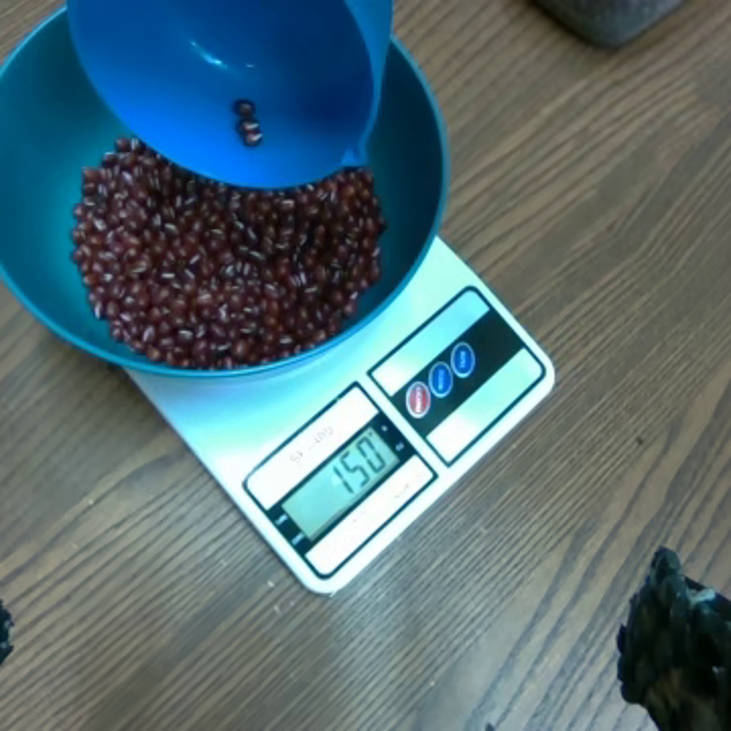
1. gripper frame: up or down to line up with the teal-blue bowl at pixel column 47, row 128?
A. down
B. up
B.
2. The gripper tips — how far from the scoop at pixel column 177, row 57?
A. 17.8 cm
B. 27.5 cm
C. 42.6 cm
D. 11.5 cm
A.
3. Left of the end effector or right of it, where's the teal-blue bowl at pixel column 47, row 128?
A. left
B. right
A.
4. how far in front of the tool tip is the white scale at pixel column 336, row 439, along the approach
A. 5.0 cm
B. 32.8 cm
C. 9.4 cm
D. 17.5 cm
D.
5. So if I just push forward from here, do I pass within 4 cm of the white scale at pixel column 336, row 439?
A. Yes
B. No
B.
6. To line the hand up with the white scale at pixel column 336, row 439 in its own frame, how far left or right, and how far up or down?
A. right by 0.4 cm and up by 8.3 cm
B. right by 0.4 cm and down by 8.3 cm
B.
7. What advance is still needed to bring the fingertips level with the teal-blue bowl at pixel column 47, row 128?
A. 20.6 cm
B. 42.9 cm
A.
